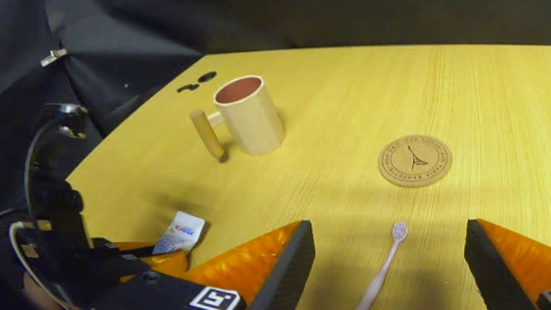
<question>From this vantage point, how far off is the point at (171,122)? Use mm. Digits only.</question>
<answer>627</answer>
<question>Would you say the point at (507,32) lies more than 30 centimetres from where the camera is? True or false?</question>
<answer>True</answer>
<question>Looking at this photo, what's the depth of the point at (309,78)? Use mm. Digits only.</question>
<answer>572</answer>
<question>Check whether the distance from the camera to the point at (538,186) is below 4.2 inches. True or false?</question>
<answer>False</answer>
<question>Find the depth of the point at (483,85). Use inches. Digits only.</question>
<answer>15.4</answer>
